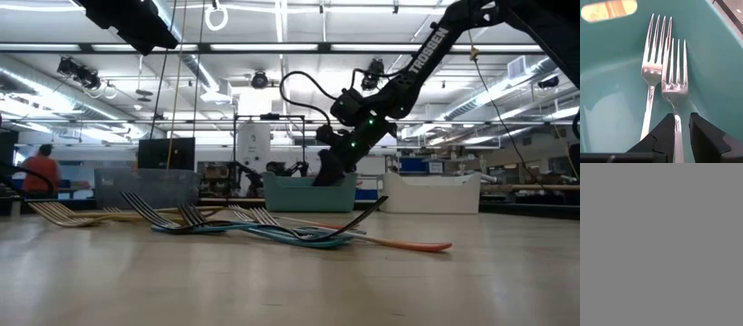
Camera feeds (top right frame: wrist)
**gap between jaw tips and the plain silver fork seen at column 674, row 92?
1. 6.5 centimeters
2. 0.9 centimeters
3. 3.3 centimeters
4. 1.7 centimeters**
3

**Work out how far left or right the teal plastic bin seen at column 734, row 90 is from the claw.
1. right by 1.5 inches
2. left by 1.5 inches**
1

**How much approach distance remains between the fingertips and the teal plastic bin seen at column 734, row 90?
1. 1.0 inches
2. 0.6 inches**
2

